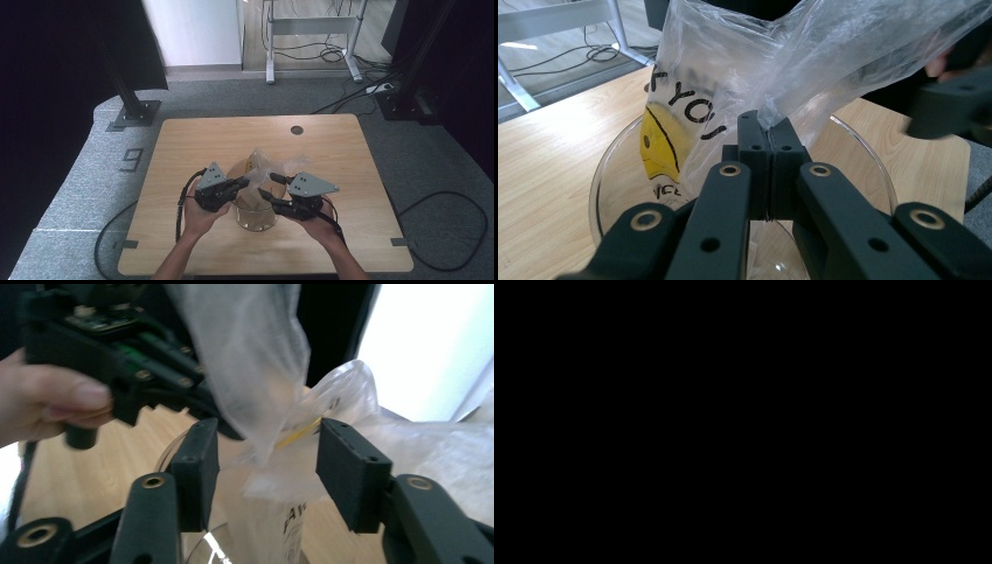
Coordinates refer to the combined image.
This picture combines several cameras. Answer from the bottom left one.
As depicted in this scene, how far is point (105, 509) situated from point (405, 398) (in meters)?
1.83

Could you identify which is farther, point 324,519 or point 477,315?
point 477,315

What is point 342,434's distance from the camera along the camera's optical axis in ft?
0.28

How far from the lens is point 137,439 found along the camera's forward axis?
431 millimetres

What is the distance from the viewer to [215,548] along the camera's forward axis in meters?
0.29

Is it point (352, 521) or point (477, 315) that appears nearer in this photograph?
point (352, 521)

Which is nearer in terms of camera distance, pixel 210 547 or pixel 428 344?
pixel 210 547

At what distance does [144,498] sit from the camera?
0.06 metres

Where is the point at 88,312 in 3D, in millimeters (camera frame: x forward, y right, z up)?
(136, -85, 60)

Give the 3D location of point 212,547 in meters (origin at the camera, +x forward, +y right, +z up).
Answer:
(0.291, -0.039, -0.142)

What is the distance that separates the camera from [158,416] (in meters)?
0.49

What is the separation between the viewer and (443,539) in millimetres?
48

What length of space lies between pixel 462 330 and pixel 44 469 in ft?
5.99

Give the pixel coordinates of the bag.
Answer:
(274, 442)

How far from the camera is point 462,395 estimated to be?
143.9 centimetres

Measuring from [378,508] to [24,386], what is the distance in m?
0.18

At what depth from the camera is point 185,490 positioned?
2.82 inches

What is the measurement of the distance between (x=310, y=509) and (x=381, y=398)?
1677mm
